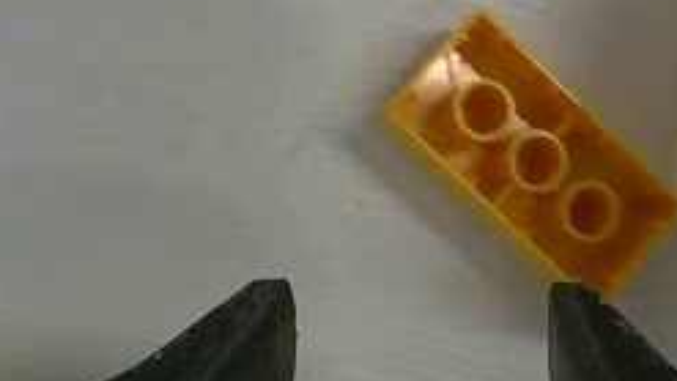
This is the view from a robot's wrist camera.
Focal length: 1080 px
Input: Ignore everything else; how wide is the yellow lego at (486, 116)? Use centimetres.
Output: 3.2 centimetres
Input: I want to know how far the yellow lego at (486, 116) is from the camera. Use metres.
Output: 0.231 metres
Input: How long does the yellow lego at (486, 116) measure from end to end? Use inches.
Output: 2.5 inches
